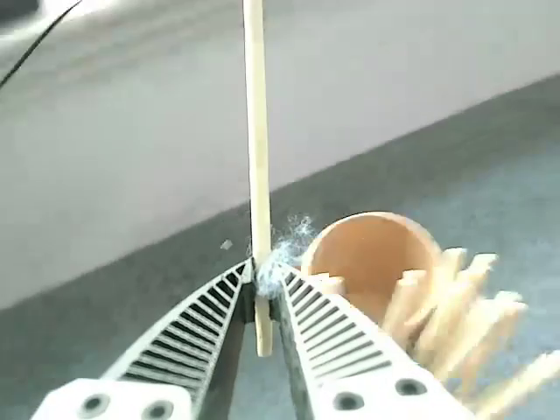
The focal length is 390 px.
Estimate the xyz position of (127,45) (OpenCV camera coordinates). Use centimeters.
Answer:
(-12.3, -13.2, 32.0)

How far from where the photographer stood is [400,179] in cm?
49.1

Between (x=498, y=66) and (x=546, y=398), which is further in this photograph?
(x=498, y=66)

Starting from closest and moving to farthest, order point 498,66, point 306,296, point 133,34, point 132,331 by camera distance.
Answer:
point 306,296 < point 133,34 < point 132,331 < point 498,66

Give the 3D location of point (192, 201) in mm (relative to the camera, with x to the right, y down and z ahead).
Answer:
(-103, -10, 469)

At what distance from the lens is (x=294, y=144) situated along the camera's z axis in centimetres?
46.9

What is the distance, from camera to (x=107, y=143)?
14.82 inches

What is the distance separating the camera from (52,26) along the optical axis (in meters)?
0.285

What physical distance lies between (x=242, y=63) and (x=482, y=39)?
11.52 inches

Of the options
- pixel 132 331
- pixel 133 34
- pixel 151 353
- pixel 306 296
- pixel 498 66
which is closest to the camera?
pixel 151 353

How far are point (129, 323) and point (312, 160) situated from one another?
28.5 centimetres

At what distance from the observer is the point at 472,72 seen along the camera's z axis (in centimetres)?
49.6

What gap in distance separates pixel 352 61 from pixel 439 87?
0.146 meters

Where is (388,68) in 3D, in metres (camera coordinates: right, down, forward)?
(0.121, -0.157, 0.441)

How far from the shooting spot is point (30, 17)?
0.290 m

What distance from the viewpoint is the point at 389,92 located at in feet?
1.536

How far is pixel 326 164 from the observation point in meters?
0.516

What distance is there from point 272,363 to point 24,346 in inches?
10.78

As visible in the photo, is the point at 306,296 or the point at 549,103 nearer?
the point at 306,296

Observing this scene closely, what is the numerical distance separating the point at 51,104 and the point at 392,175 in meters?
0.374

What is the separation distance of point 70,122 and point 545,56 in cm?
58.0

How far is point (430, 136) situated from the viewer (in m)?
0.527
